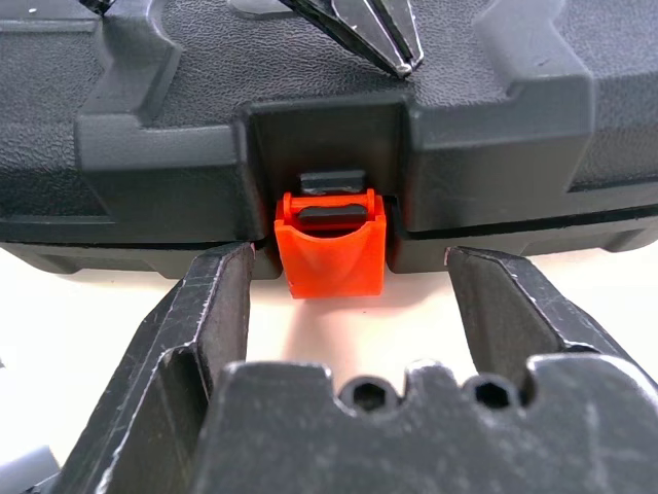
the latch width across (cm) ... 3
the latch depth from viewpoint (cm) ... 10
